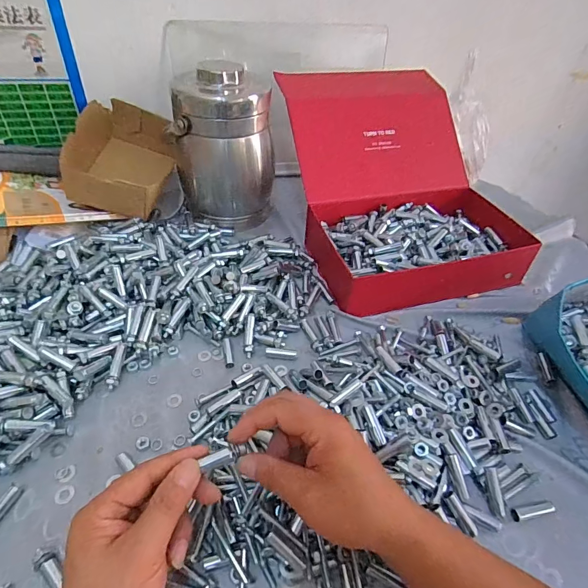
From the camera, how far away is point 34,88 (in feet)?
2.086

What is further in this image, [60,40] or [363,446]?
[60,40]

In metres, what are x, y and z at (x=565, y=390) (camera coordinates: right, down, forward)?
(0.327, 0.117, 0.461)

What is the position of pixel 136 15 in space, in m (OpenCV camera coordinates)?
(-0.255, -0.451, 0.620)

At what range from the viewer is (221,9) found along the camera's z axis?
643 mm

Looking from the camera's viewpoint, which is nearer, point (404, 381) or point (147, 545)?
point (147, 545)

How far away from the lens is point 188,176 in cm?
61.5

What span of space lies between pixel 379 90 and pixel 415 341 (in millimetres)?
455

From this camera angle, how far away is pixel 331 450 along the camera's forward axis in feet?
0.881

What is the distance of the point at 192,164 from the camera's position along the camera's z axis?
0.596 m

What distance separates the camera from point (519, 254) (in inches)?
21.80

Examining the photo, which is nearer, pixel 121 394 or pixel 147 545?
pixel 147 545

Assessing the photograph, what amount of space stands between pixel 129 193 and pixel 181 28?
0.415m

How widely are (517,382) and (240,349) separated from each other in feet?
1.119

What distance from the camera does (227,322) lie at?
48.3cm

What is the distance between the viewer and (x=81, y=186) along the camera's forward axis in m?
0.583

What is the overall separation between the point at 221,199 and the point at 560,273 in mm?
567

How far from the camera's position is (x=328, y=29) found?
0.732 metres

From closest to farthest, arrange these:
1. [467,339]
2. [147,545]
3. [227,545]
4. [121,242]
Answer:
1. [147,545]
2. [227,545]
3. [467,339]
4. [121,242]

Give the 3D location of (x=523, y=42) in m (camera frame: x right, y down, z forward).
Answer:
(0.535, -0.585, 0.890)

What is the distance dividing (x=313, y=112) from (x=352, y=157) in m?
0.097

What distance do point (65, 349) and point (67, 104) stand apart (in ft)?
1.584

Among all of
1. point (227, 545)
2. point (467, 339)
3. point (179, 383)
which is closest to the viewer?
point (227, 545)
